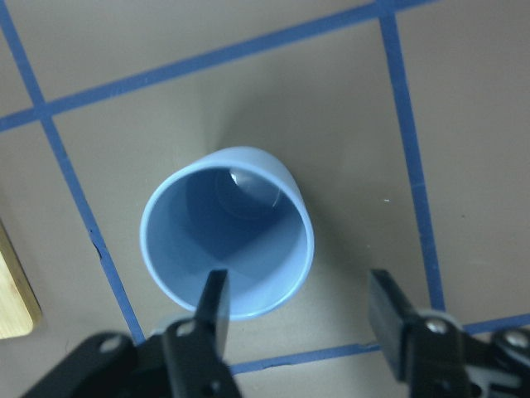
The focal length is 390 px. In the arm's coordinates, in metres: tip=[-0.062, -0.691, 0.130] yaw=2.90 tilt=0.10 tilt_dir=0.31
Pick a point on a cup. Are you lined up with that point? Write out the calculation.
Cup: pixel (230, 211)
Going straight down, the gripper lands at: (301, 269)
Error right in the image ~ -0.054 m
Error up in the image ~ -0.002 m
Image right, in the arm's axes = (cos(yaw), sin(yaw)) = (cos(2.90), sin(2.90)) = (-0.971, 0.239)
Image up, in the arm's axes = (-sin(yaw), cos(yaw)) = (-0.239, -0.971)
Move = error right * image right + error up * image up = -0.054 * (-0.971, 0.239) + (-0.002) * (-0.239, -0.971) = (0.053, -0.011) m
Goal = tip + move = (-0.062, -0.691) + (0.053, -0.011) = (-0.009, -0.702) m
Distance to move = sqrt(0.053**2 + (-0.011)**2) = 0.054 m
Lined up (within 0.02 m)? 0.054 >= 0.02, so no
